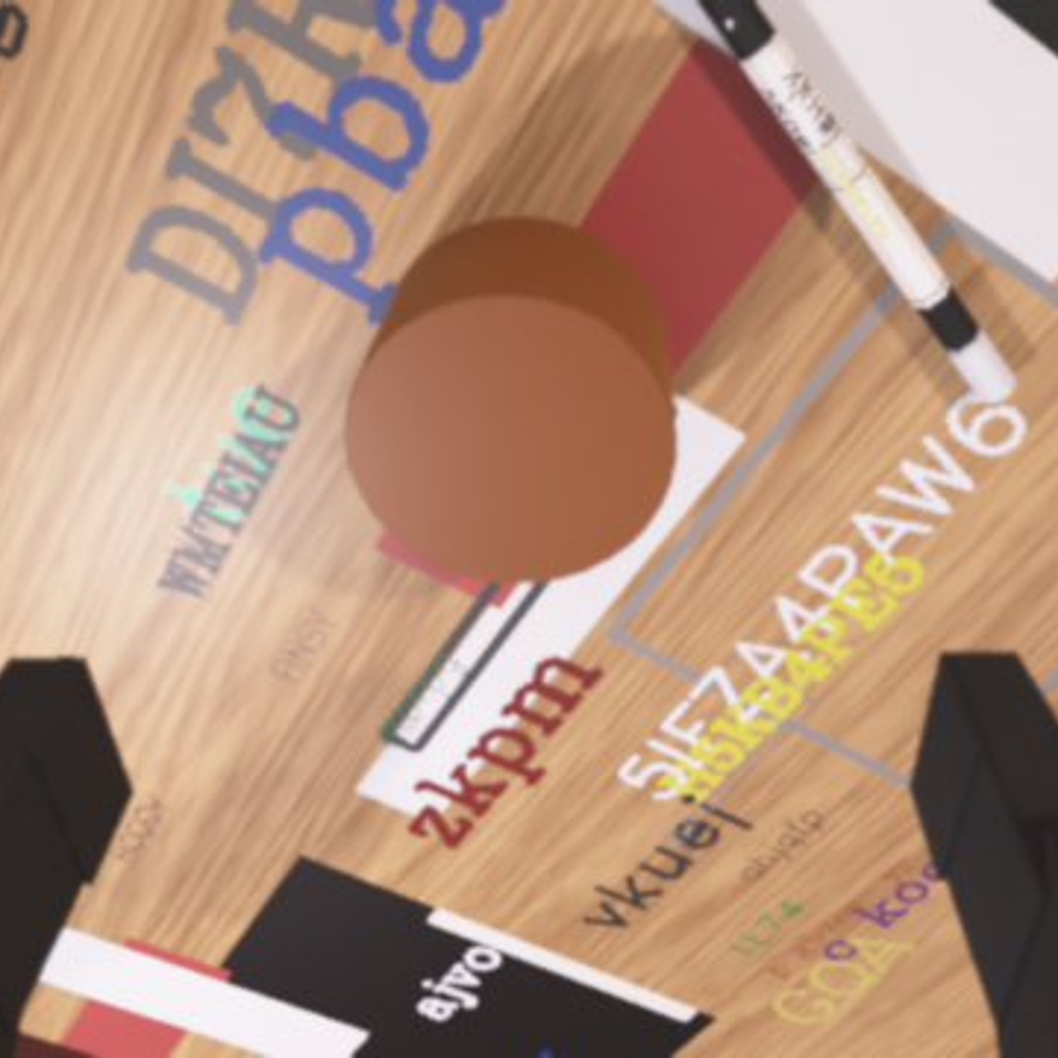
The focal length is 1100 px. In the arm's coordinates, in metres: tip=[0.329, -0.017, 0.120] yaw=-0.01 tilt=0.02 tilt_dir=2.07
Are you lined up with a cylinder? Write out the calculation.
Cylinder: at (515, 404)
Spot straight below the gripper: (543, 453)
Offset right in the picture ≈ -0.004 m
Offset up in the picture ≈ 0.010 m
Picture right, in the arm's axes = (cos(yaw), sin(yaw)) = (cos(-0.01), sin(-0.01)) = (1.000, -0.010)
Picture up, in the arm's axes = (-sin(yaw), cos(yaw)) = (0.010, 1.000)
Move = offset right · picture right + offset up · picture up = -0.004 · (1.000, -0.010) + 0.010 · (0.010, 1.000) = (-0.004, 0.010) m
New position = tip + move = (0.329, -0.017) + (-0.004, 0.010) = (0.325, -0.007) m
Length of the move = √((-0.004)² + 0.010²) = 0.011 m
Lined up (within 0.02 m)? 0.011 < 0.02, so yes
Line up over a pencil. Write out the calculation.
Pencil: at (859, 192)
Spot straight below the gripper: (543, 453)
Offset right in the picture ≈ 0.056 m
Offset up in the picture ≈ 0.035 m
Picture right, in the arm's axes = (cos(yaw), sin(yaw)) = (cos(-0.01), sin(-0.01)) = (1.000, -0.010)
Picture up, in the arm's axes = (-sin(yaw), cos(yaw)) = (0.010, 1.000)
Move = offset right · picture right + offset up · picture up = 0.056 · (1.000, -0.010) + 0.035 · (0.010, 1.000) = (0.056, 0.034) m
New position = tip + move = (0.329, -0.017) + (0.056, 0.034) = (0.385, 0.017) m
Length of the move = √(0.056² + 0.034²) = 0.066 m
Lined up before moving (within 0.02 m)? 0.066 ≥ 0.02, so no
